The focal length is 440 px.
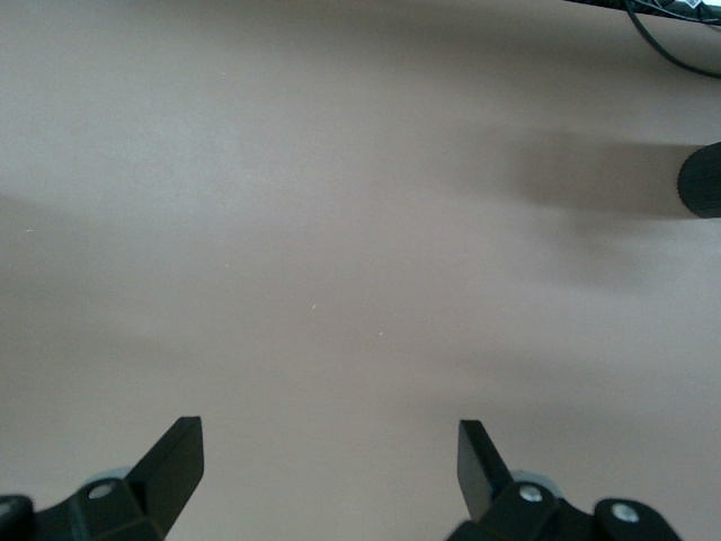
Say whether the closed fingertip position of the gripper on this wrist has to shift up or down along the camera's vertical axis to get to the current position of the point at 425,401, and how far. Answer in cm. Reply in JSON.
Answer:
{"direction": "down", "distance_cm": 12.0}

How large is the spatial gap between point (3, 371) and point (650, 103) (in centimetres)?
96.2

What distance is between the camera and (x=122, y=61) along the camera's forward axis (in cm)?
57.9

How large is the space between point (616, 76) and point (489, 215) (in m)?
0.243

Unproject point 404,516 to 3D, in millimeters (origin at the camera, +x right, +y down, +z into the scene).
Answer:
(59, 349, 618)

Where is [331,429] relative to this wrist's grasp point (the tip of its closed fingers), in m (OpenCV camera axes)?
(-0.033, 0.162, 0.447)

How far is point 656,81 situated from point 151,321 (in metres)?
0.749

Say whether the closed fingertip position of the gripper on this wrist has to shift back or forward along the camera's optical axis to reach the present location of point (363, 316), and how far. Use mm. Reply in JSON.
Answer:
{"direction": "forward", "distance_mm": 433}

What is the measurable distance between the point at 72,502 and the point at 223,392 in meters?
0.536

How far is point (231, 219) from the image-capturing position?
1.941 feet

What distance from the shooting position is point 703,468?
600mm

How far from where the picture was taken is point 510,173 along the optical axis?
57.6cm

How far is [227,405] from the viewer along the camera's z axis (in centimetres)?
61.2

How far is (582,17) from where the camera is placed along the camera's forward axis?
55.9 cm

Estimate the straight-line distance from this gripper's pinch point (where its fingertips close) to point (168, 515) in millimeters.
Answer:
61

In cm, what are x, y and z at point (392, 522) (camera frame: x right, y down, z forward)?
(4.2, 35.8, 61.9)

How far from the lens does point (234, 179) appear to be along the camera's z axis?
58.7 centimetres

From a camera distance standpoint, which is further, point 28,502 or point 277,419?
point 277,419

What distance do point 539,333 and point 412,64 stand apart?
0.396 meters

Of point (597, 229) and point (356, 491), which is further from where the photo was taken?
point (356, 491)

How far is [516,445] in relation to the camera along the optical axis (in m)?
0.605

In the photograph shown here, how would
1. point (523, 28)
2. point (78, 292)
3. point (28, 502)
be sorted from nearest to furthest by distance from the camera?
point (28, 502)
point (523, 28)
point (78, 292)

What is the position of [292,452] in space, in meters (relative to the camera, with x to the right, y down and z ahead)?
(-0.101, 0.255, 0.615)

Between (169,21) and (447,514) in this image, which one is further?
(447,514)

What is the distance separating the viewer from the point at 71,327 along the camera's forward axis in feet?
2.000

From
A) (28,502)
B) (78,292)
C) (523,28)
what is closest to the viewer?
(28,502)

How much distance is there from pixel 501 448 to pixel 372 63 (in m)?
0.552
